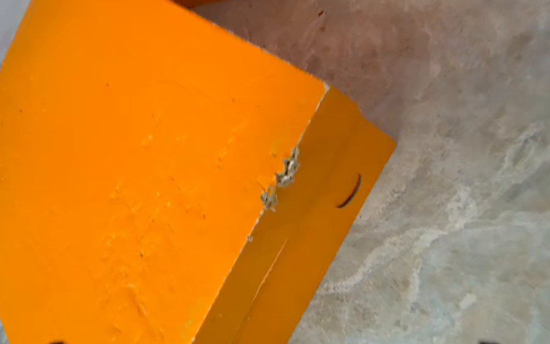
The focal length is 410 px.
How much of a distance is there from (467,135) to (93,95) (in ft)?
0.86

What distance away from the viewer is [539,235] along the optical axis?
0.780 ft

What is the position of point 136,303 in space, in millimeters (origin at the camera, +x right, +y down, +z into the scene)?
(-77, 67, 240)

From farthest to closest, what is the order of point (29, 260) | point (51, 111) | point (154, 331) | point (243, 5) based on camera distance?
point (243, 5) > point (51, 111) > point (29, 260) > point (154, 331)

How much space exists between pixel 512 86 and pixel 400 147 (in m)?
0.08

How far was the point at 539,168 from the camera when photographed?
0.792ft

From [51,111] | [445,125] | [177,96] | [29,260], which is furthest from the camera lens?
[51,111]

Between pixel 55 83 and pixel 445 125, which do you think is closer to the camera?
pixel 445 125

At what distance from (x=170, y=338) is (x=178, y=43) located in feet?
0.52

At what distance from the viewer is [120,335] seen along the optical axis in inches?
9.54

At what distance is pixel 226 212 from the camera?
0.21 m

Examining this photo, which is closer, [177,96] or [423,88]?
[177,96]

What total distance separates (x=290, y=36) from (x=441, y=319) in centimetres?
23.5

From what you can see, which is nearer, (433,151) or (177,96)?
(177,96)

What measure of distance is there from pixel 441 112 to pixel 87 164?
24.6cm

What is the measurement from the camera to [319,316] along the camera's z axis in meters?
0.31

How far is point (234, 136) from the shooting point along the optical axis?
8.67 inches

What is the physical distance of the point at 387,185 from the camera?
0.29 metres

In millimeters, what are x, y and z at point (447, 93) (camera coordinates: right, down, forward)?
(118, -51, 276)

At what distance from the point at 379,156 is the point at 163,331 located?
0.16 metres

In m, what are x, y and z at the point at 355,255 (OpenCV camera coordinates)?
(0.057, 0.054, 0.298)

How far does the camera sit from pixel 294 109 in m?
0.20

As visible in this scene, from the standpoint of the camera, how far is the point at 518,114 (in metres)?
0.25
